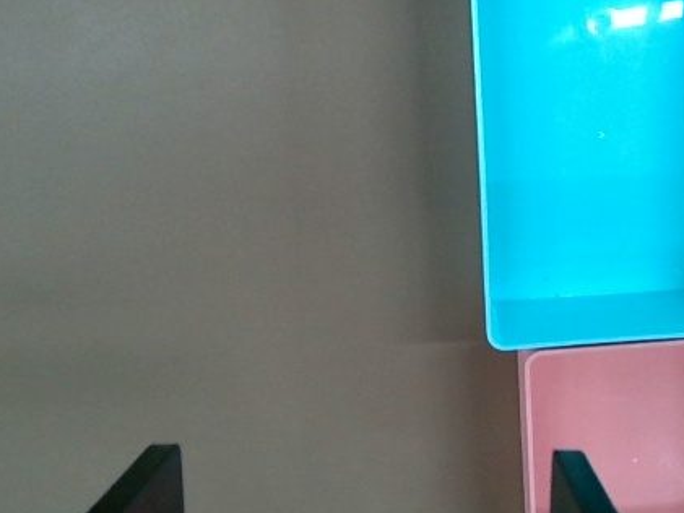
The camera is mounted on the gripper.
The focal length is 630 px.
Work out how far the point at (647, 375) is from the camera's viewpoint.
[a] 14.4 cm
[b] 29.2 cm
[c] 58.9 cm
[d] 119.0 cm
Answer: [c]
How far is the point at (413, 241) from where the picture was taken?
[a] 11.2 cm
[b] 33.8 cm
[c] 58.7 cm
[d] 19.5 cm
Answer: [c]
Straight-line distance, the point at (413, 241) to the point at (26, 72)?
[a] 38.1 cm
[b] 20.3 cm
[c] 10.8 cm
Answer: [a]
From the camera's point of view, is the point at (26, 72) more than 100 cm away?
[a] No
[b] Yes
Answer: [a]
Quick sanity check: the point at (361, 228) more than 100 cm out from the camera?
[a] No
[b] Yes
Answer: [a]
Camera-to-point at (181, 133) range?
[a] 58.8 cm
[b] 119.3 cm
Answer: [a]
